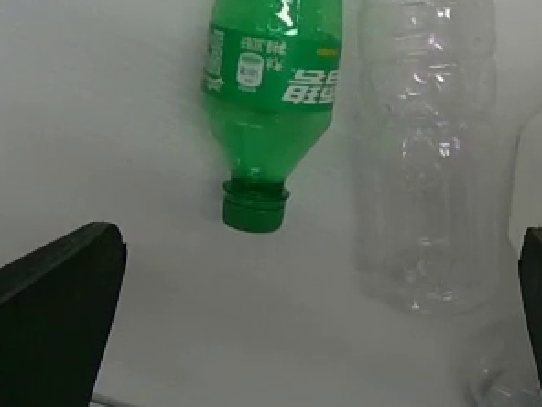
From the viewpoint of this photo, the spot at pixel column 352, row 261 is 393 mm away.
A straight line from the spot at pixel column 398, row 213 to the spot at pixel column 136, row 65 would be 155 mm long.
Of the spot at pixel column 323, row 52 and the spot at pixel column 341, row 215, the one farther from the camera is the spot at pixel column 341, row 215.
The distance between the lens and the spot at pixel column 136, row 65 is 359 mm.
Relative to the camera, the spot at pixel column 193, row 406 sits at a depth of 420 mm.
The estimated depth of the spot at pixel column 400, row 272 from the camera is 394 mm.
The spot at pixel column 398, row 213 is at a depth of 383 mm.
